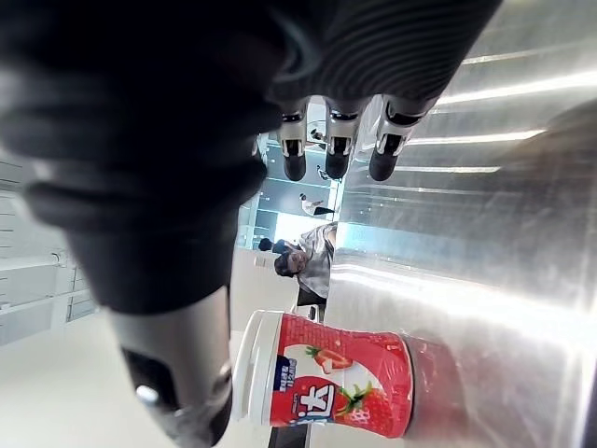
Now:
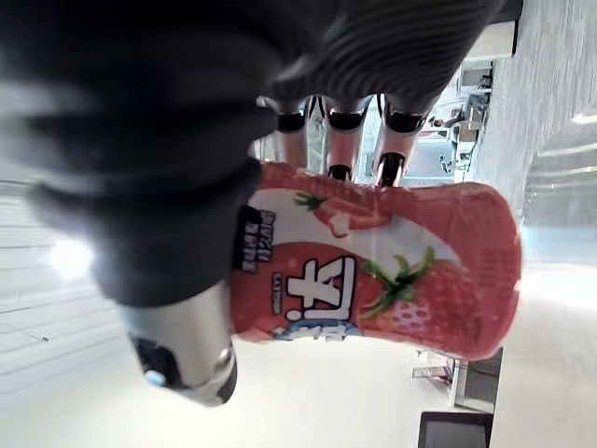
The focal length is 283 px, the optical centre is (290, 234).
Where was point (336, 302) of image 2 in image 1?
moved
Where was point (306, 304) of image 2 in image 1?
moved
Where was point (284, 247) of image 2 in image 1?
moved
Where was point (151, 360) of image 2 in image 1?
on the gripper
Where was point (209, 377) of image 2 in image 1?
on the gripper
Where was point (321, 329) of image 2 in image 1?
moved
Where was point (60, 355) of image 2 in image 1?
out of view
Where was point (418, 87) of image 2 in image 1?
on the gripper
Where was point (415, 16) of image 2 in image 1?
on the gripper
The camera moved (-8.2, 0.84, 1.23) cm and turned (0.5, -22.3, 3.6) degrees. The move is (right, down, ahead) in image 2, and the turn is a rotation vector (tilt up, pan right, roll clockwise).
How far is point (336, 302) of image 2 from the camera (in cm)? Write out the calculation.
In image 1: it moved, so can't triangulate
Depth ≈ 8.9 cm
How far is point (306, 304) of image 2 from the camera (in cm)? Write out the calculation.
In image 1: it moved, so can't triangulate
Depth ≈ 8.9 cm
